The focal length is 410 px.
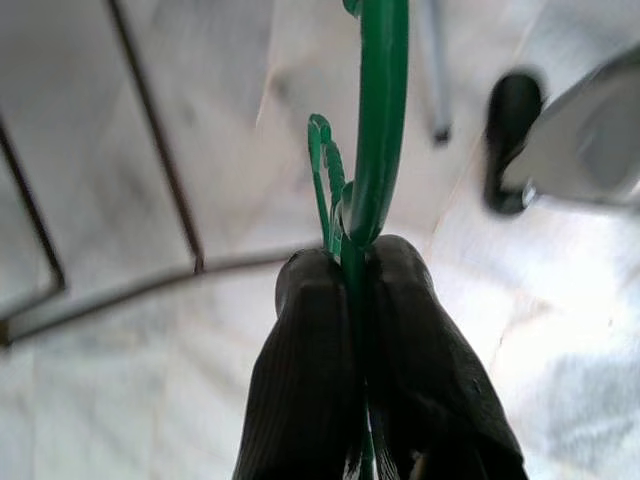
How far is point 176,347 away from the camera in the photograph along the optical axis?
31.81 inches

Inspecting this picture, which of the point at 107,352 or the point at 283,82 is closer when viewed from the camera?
the point at 283,82

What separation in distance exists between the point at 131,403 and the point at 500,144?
893mm

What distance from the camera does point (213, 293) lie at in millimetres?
750

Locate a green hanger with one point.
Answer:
[385, 119]

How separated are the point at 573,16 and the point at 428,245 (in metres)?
0.348

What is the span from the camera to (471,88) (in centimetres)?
55.3

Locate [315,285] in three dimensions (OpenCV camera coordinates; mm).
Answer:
(-2, 8, 72)

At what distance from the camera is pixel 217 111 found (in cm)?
65.7

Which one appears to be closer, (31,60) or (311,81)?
(311,81)

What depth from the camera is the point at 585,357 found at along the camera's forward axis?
605 mm

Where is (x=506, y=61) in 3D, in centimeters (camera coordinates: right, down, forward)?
(24.2, -23.8, 53.7)

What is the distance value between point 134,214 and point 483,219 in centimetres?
64.3

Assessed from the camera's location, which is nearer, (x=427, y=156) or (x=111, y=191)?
(x=427, y=156)

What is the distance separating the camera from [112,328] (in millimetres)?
839

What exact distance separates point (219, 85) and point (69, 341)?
0.654 metres

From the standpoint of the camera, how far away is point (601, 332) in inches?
23.23

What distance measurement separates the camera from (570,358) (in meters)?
0.611
